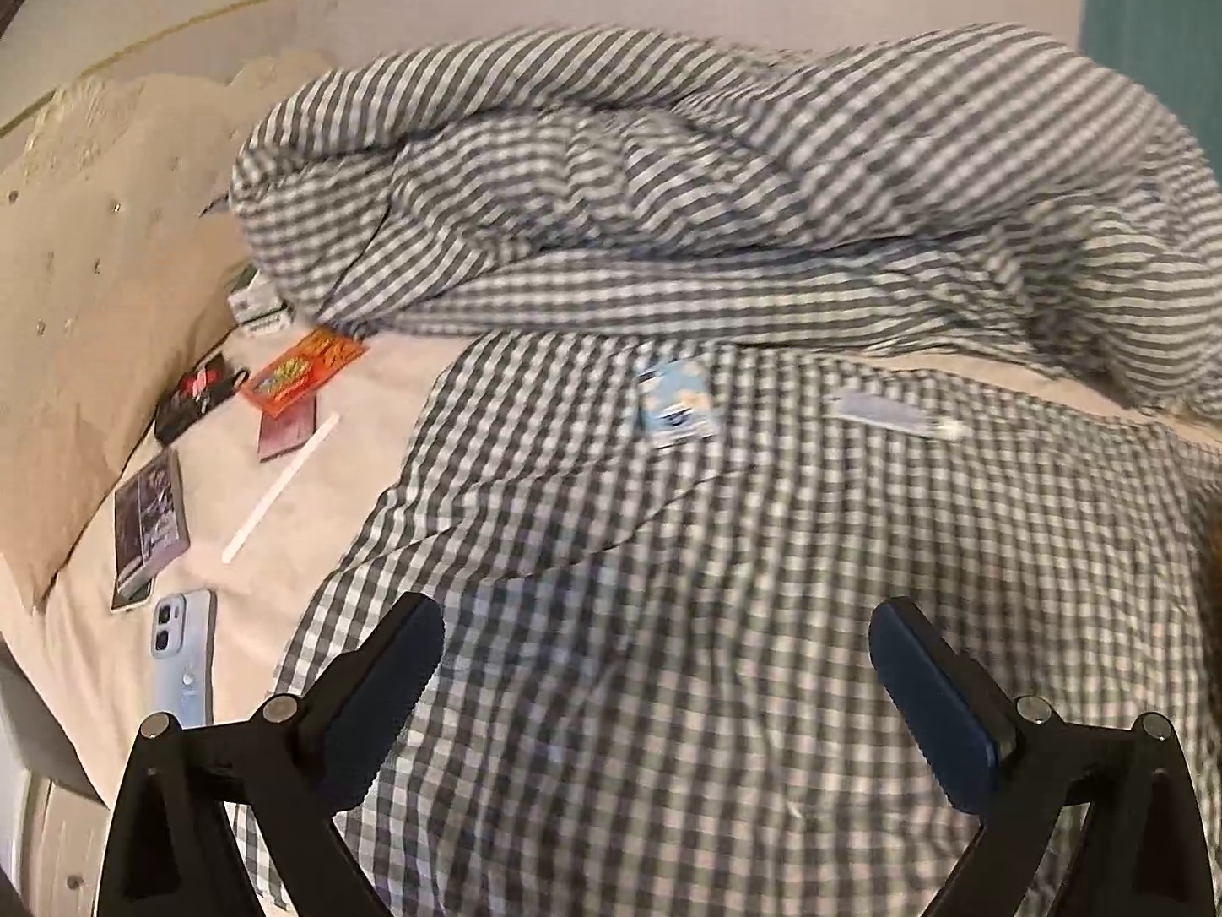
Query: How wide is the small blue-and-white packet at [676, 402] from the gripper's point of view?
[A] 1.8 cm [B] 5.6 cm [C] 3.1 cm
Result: [B] 5.6 cm
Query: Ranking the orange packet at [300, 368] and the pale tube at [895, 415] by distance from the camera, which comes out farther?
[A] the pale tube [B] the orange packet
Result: [B] the orange packet
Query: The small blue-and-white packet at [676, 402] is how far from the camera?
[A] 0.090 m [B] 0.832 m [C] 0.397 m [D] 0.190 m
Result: [C] 0.397 m
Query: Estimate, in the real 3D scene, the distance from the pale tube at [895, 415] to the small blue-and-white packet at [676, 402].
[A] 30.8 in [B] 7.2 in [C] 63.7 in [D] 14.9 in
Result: [B] 7.2 in
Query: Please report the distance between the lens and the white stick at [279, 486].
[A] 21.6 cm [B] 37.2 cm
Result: [B] 37.2 cm
